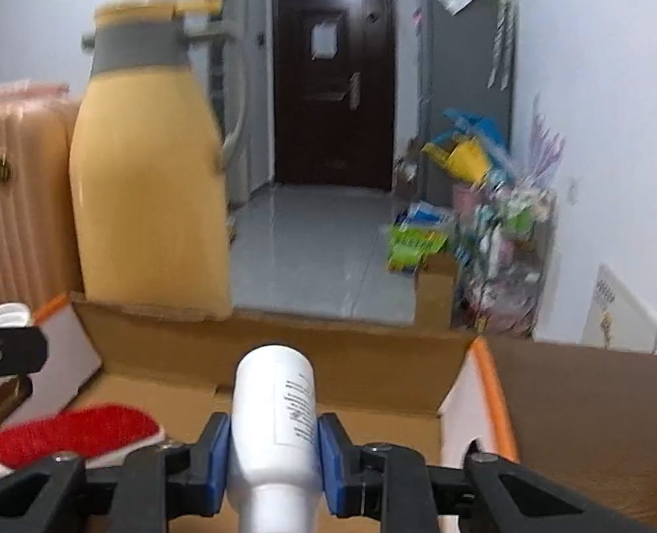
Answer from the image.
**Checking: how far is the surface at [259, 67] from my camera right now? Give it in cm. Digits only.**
421.2

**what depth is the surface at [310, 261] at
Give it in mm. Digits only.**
2967

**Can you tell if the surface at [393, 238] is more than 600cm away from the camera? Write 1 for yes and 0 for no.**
0

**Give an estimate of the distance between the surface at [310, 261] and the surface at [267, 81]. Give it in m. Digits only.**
2.263

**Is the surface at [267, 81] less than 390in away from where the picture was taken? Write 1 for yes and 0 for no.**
1

